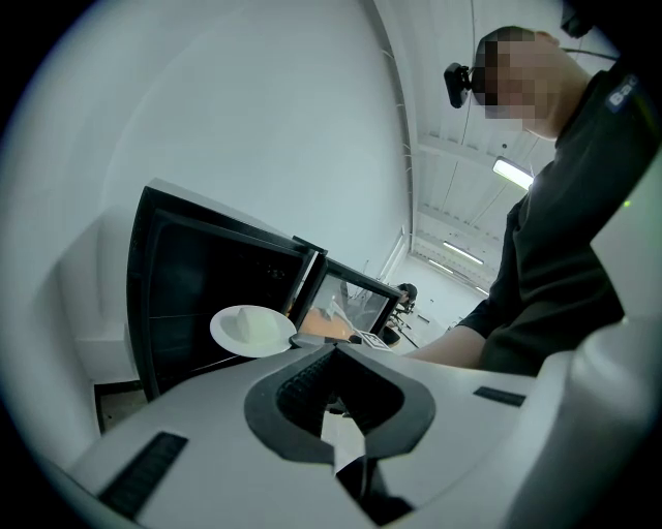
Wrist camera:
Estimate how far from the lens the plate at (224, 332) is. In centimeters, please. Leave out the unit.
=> 21.3
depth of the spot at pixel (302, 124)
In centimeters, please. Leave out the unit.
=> 70.1
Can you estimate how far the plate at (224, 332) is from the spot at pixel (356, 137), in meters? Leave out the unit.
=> 1.489
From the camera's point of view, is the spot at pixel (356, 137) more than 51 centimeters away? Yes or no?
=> yes
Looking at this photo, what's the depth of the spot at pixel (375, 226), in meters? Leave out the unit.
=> 2.183
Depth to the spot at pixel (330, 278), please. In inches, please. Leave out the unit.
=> 17.2
